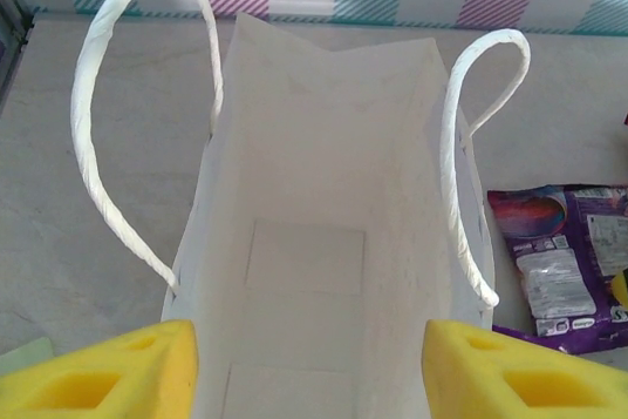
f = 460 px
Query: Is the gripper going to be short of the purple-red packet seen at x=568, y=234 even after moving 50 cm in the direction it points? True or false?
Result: false
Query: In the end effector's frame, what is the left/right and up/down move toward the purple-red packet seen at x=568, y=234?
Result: Move 25.6 cm right and 17.9 cm down.
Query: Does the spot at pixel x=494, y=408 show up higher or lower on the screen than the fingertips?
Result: The spot at pixel x=494, y=408 is lower in the image.
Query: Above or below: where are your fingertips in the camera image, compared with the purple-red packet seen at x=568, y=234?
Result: The fingertips appear below the purple-red packet seen at x=568, y=234 in the camera image.
